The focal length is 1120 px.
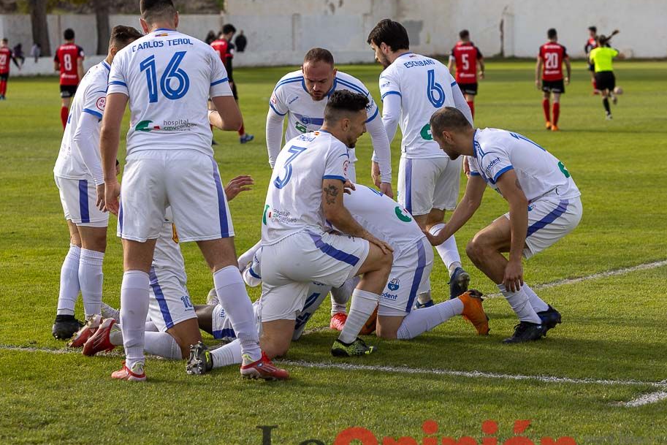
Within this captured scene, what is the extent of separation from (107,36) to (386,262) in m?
56.8

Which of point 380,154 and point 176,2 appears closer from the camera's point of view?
point 380,154

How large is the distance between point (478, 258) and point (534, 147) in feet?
2.59

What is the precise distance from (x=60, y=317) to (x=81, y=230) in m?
0.58

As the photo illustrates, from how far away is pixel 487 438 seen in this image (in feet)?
16.2

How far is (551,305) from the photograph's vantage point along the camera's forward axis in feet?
25.7

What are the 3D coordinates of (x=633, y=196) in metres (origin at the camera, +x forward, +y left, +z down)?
(13.22, -3.56, -0.31)

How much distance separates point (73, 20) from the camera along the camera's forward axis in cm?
6180

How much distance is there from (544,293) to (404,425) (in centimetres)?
335

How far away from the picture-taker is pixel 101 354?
658 cm

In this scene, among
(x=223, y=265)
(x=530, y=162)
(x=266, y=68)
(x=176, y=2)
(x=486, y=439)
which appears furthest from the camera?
(x=176, y=2)

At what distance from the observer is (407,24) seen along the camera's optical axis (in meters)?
68.0

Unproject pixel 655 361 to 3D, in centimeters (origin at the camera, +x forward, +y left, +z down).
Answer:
(628, -181, 78)

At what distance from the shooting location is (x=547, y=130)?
21.8m

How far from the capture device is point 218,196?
5897 millimetres

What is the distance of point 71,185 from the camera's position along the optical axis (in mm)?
7102

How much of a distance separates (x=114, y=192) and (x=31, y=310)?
6.79 ft

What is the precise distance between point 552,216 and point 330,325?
160 cm

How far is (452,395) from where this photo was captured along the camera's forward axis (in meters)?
5.62

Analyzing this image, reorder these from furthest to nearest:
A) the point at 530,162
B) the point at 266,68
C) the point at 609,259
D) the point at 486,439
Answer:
1. the point at 266,68
2. the point at 609,259
3. the point at 530,162
4. the point at 486,439

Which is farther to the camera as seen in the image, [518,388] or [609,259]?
[609,259]

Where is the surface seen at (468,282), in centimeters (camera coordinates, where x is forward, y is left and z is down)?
(810, -98, 43)

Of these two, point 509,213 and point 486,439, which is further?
point 509,213
